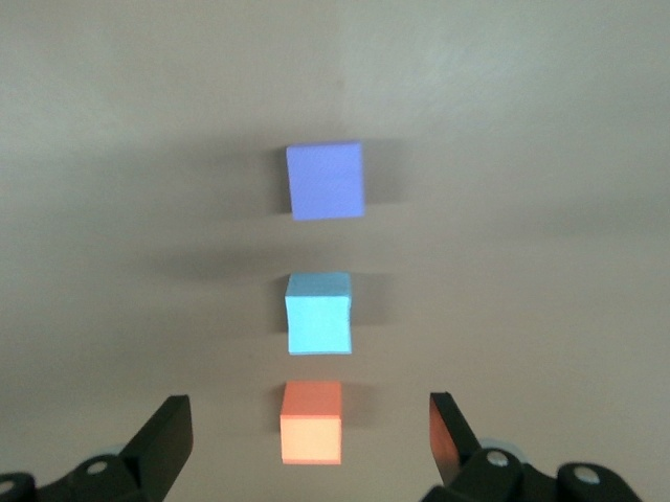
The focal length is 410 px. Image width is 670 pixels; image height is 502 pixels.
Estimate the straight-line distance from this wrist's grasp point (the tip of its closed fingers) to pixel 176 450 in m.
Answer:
0.052

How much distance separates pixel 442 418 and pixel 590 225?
14.39 inches

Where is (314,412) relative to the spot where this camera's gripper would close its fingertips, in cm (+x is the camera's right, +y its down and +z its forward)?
(-1.3, 10.7, 25.8)

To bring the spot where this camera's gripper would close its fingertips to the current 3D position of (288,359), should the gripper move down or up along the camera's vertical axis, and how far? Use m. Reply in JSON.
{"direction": "down", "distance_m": 0.061}

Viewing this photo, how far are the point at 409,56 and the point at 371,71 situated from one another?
0.036 m

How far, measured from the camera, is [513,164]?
1.268 ft

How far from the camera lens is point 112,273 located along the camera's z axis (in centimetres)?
42.3

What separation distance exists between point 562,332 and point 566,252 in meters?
0.095

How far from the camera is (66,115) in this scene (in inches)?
14.59

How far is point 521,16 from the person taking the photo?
1.127 ft

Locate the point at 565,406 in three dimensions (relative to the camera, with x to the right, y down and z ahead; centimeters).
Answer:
(27.3, 18.4, 48.1)

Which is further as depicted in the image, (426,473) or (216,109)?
(426,473)

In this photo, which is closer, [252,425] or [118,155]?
[118,155]

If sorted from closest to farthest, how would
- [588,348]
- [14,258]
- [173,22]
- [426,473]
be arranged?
[173,22], [14,258], [588,348], [426,473]

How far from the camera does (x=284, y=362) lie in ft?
1.514

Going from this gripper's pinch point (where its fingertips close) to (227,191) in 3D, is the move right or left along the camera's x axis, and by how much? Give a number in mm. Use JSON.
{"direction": "left", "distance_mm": 97}

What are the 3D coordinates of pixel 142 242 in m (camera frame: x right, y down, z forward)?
(-0.199, -0.011, 0.412)

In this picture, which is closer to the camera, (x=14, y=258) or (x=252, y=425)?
(x=14, y=258)

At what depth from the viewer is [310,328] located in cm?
37.9

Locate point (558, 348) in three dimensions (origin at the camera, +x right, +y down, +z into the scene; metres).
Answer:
(0.250, 0.109, 0.455)

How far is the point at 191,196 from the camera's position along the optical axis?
1.302 feet

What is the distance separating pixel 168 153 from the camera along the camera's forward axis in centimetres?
38.3

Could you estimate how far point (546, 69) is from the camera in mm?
358

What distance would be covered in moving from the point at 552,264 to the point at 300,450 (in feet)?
1.078

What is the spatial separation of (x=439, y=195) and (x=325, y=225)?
4.58 inches

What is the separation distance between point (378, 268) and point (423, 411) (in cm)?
19.5

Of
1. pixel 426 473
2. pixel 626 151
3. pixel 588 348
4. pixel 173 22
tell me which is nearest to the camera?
pixel 173 22
